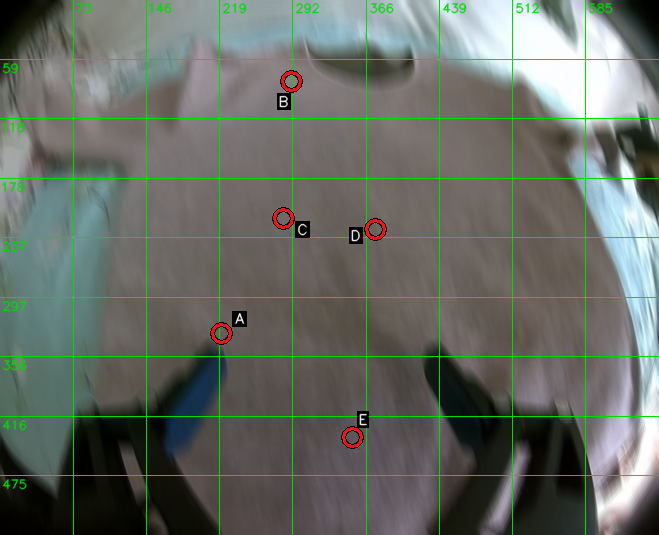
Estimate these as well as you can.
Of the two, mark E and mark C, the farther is mark C.
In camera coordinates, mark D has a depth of 168 millimetres.
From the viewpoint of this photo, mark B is 253 millimetres away.
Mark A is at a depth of 135 millimetres.
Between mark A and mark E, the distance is 93 millimetres.
